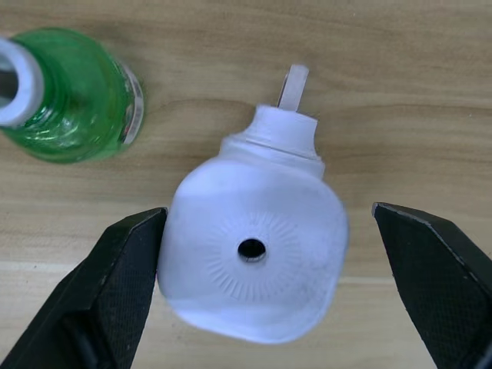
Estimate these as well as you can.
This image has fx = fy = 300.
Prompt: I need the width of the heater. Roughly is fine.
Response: 50 mm.

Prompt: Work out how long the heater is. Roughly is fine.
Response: 92 mm.

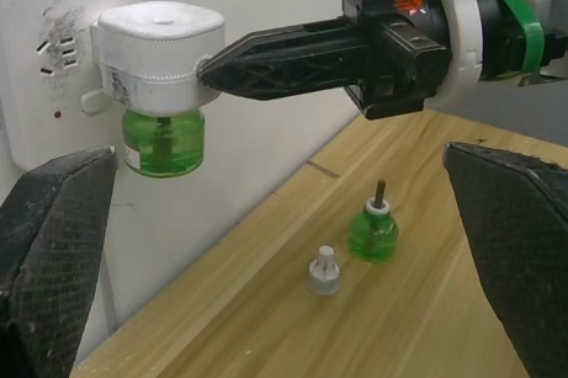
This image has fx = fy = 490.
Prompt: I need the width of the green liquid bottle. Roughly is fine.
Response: 36 mm.

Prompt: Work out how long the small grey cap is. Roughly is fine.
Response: 39 mm.

